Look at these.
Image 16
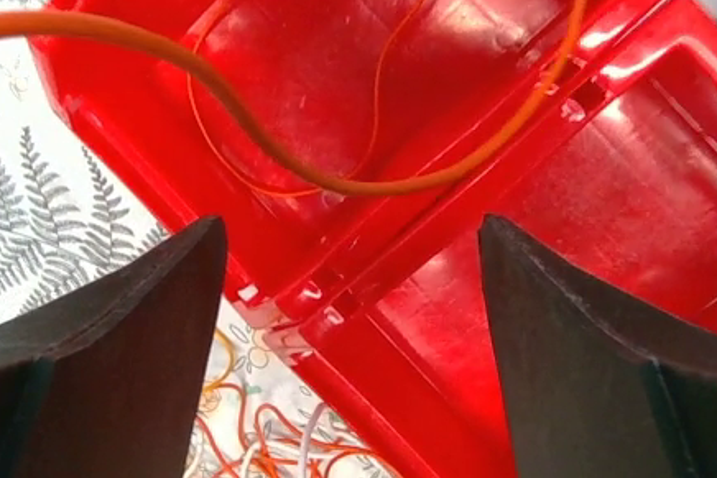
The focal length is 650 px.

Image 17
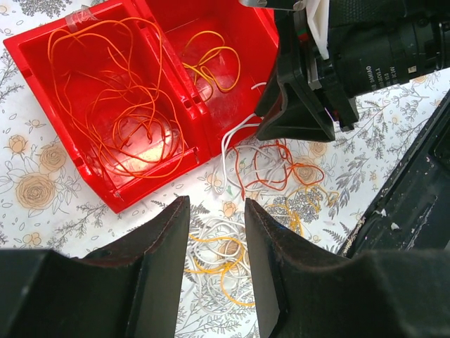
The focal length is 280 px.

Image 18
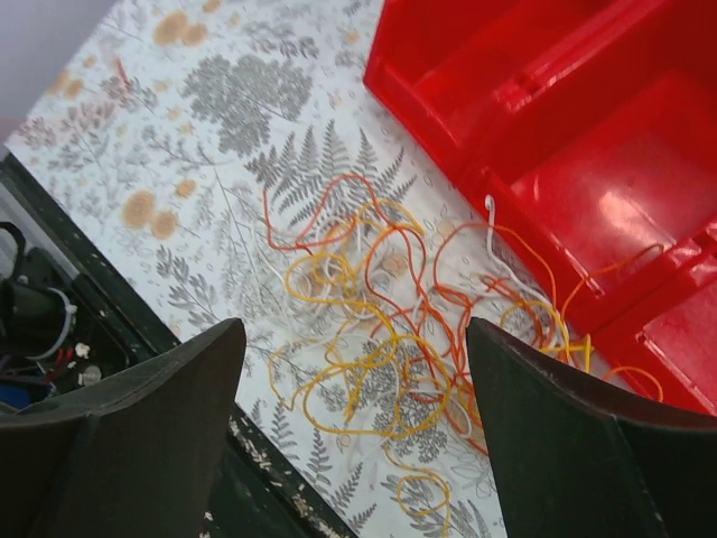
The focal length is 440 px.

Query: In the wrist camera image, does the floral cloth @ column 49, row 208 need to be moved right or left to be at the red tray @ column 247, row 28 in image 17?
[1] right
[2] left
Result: 1
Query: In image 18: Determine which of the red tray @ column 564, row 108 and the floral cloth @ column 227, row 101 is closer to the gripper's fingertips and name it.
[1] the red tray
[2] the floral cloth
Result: 1
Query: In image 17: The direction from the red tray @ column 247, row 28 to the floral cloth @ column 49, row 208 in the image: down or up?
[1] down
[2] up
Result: 1
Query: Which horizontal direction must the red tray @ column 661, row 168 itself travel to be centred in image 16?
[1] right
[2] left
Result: 2
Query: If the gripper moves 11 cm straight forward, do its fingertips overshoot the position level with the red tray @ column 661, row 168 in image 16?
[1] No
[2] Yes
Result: 2
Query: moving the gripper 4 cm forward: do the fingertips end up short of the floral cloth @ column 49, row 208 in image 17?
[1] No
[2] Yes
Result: 2
